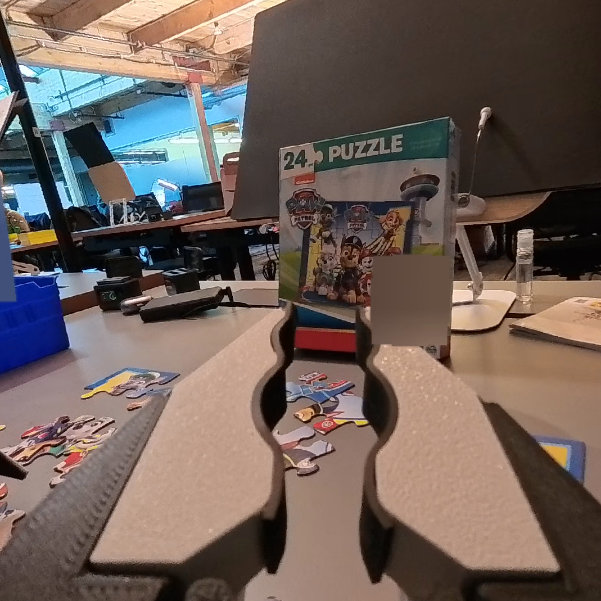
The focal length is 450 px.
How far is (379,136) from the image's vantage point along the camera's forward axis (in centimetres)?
44.1

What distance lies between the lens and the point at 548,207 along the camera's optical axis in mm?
1830

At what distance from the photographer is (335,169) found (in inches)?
18.38

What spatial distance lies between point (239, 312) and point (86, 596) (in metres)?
0.674

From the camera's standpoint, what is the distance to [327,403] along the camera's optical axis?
0.376 m

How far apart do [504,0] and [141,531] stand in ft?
1.775

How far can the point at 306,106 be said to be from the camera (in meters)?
0.588

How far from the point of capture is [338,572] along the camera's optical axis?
20.3cm

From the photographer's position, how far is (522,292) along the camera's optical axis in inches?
22.08

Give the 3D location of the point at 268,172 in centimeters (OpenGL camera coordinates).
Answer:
(-3.9, 16.1, -61.0)

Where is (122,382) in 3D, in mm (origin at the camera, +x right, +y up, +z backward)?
(-194, -93, -503)

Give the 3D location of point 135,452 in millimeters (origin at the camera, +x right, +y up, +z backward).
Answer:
(-29, -28, -80)

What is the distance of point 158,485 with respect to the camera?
0.241 feet

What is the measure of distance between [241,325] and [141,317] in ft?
0.651

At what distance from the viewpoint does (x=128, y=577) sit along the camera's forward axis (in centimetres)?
6.0
